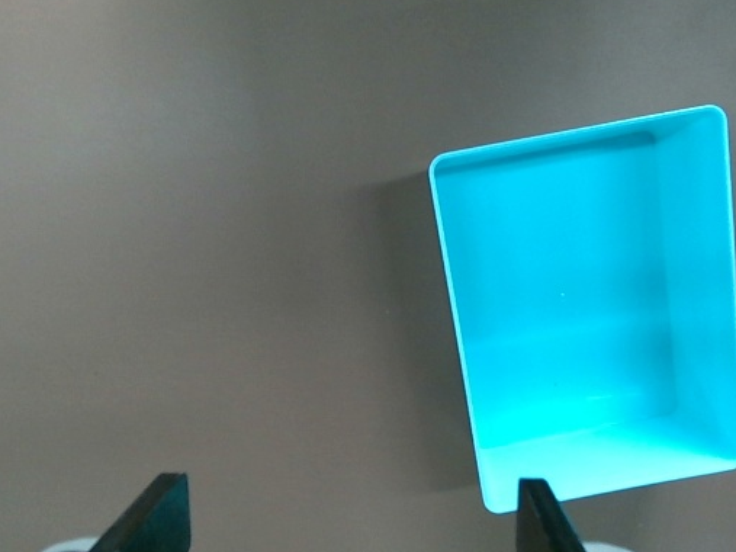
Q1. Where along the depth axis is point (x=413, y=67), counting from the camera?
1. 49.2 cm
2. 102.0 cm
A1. 1

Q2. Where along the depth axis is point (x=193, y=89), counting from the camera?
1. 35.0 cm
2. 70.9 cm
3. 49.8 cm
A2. 3

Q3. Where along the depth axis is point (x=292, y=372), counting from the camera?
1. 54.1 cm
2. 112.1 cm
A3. 1

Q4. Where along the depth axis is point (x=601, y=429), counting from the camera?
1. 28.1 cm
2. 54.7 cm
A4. 2

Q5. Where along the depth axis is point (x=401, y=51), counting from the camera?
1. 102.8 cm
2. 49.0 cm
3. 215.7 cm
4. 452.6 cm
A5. 2

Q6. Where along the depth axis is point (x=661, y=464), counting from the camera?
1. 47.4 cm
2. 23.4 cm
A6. 1

